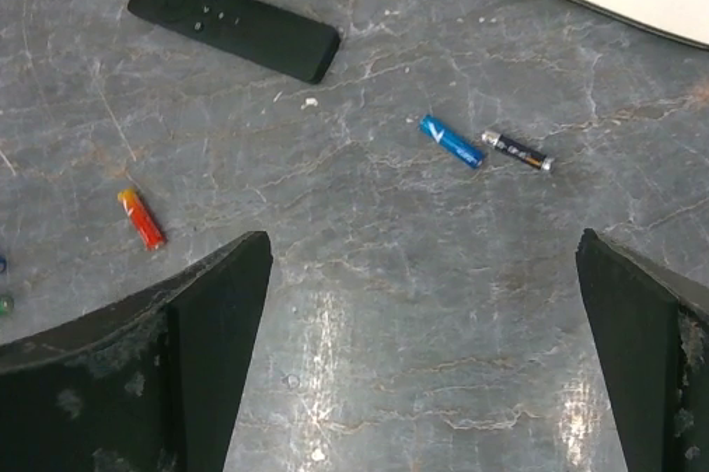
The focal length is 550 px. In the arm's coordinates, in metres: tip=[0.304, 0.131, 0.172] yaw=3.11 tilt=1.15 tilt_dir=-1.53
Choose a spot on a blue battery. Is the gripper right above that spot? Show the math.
Blue battery: at (433, 126)
Going straight down, the gripper lands at: (471, 284)
Gap right in the image ~ -0.018 m
Gap up in the image ~ 0.088 m
Image right, in the arm's axes = (cos(yaw), sin(yaw)) = (cos(3.11), sin(3.11)) = (-1.000, 0.032)
Image up, in the arm's axes = (-sin(yaw), cos(yaw)) = (-0.032, -1.000)
Move = gap right * image right + gap up * image up = -0.018 * (-1.000, 0.032) + 0.088 * (-0.032, -1.000) = (0.015, -0.089) m
New position = tip + move = (0.304, 0.131) + (0.015, -0.089) = (0.319, 0.042) m
Distance to move = sqrt(0.015**2 + (-0.089)**2) = 0.090 m
Lined up (within 0.02 m)? 0.090 >= 0.02, so no
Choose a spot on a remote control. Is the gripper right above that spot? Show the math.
Remote control: at (280, 41)
Going straight down, the gripper lands at: (471, 284)
Gap right in the image ~ -0.114 m
Gap up in the image ~ 0.151 m
Image right, in the arm's axes = (cos(yaw), sin(yaw)) = (cos(3.11), sin(3.11)) = (-1.000, 0.032)
Image up, in the arm's axes = (-sin(yaw), cos(yaw)) = (-0.032, -1.000)
Move = gap right * image right + gap up * image up = -0.114 * (-1.000, 0.032) + 0.151 * (-0.032, -1.000) = (0.109, -0.155) m
New position = tip + move = (0.304, 0.131) + (0.109, -0.155) = (0.413, -0.024) m
Distance to move = sqrt(0.109**2 + (-0.155)**2) = 0.189 m
Lined up (within 0.02 m)? 0.189 >= 0.02, so no
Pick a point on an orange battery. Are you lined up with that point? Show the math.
Orange battery: at (138, 213)
Going straight down, the gripper lands at: (471, 284)
Gap right in the image ~ -0.202 m
Gap up in the image ~ 0.046 m
Image right, in the arm's axes = (cos(yaw), sin(yaw)) = (cos(3.11), sin(3.11)) = (-1.000, 0.032)
Image up, in the arm's axes = (-sin(yaw), cos(yaw)) = (-0.032, -1.000)
Move = gap right * image right + gap up * image up = -0.202 * (-1.000, 0.032) + 0.046 * (-0.032, -1.000) = (0.201, -0.052) m
New position = tip + move = (0.304, 0.131) + (0.201, -0.052) = (0.505, 0.079) m
Distance to move = sqrt(0.201**2 + (-0.052)**2) = 0.208 m
Lined up (within 0.02 m)? 0.208 >= 0.02, so no
